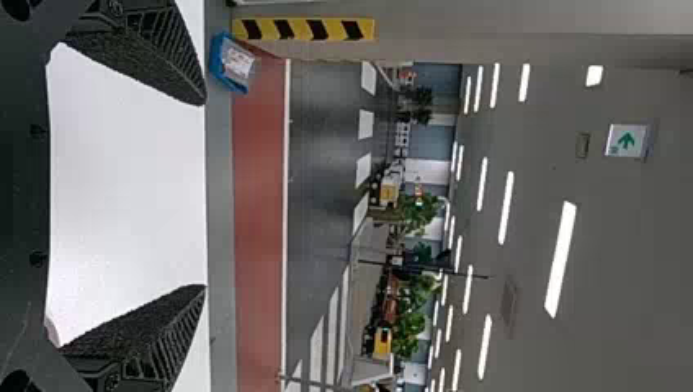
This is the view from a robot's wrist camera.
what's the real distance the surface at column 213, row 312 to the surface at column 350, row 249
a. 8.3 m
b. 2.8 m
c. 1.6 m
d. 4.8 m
d
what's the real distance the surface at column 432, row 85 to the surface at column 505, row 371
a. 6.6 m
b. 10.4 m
b
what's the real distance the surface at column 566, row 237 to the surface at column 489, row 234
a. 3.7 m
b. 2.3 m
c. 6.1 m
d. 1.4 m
a
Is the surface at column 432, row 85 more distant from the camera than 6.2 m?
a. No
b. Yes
b
